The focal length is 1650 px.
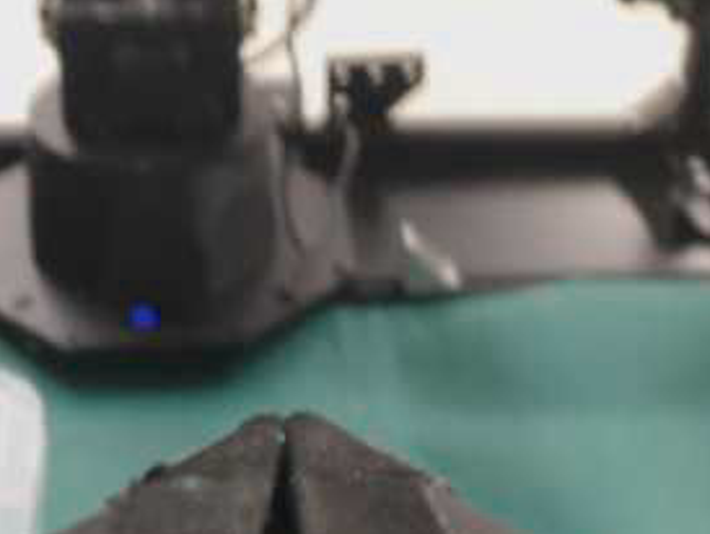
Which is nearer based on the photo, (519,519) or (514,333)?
(519,519)

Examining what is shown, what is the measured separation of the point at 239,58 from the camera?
2.426 feet

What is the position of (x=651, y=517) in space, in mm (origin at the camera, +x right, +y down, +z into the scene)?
(26, 22, 148)

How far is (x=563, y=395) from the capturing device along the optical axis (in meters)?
0.75

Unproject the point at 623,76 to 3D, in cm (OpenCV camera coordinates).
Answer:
(31.1, -22.1, 196.6)

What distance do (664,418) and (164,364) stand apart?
0.739 feet

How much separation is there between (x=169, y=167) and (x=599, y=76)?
4.264 ft

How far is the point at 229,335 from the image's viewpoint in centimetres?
74.1

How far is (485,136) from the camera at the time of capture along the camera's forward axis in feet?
2.96

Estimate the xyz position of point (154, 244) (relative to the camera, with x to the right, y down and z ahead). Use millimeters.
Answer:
(-90, -10, 736)

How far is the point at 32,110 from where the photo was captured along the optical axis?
0.76 metres

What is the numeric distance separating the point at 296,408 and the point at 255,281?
0.07 meters

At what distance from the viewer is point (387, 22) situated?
6.722ft

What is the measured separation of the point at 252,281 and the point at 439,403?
0.11 metres

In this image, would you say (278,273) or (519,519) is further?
(278,273)

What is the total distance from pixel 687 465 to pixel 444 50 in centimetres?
187.0

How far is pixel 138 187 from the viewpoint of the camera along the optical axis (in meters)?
0.72

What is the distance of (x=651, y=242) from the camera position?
2.787 feet

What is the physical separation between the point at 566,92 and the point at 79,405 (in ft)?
4.19

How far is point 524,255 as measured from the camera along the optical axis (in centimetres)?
83.2
